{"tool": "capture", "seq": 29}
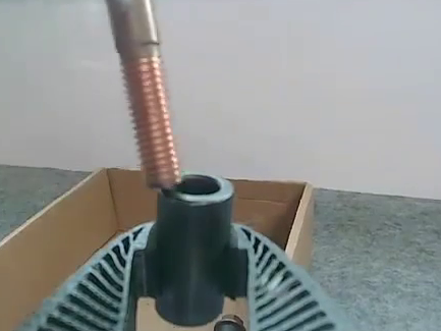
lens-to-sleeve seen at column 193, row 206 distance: 10.8 cm.
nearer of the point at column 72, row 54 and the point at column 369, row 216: The point at column 369, row 216.
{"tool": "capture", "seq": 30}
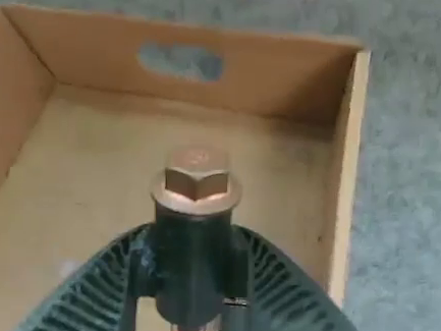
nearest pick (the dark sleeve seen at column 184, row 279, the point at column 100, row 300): The point at column 100, row 300.
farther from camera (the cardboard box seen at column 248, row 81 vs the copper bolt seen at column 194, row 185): The cardboard box.
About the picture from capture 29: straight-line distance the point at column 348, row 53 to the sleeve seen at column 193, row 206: 34.8 cm.
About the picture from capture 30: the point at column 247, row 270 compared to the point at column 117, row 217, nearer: The point at column 247, row 270.
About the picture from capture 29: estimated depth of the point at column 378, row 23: 39.7 cm.
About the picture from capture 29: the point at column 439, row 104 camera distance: 40.7 cm.
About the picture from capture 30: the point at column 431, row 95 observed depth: 26.1 cm.
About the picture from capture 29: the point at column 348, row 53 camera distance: 41.4 cm.
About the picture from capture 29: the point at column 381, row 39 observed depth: 40.1 cm.
